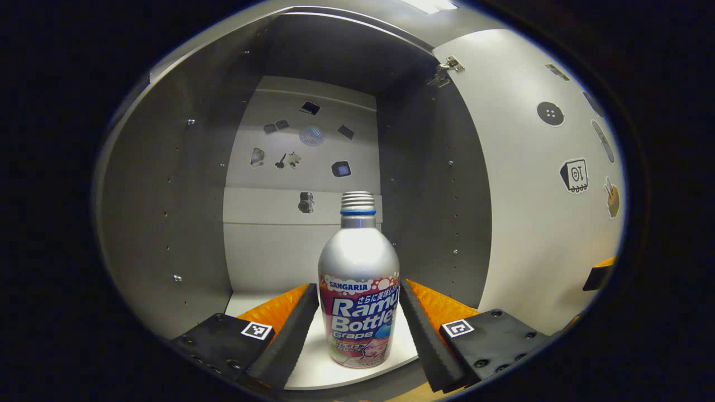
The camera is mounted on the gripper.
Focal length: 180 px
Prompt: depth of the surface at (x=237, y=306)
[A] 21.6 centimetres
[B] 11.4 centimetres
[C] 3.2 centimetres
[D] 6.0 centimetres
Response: A

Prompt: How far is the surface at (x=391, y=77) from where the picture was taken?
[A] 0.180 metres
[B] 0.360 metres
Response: B

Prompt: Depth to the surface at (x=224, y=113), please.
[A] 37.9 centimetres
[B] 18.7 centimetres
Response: B

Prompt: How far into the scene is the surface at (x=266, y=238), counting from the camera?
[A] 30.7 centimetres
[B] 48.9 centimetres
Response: A

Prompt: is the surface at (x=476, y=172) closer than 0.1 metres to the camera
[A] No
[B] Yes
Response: A

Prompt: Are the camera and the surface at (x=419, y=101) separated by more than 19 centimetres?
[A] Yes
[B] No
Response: A

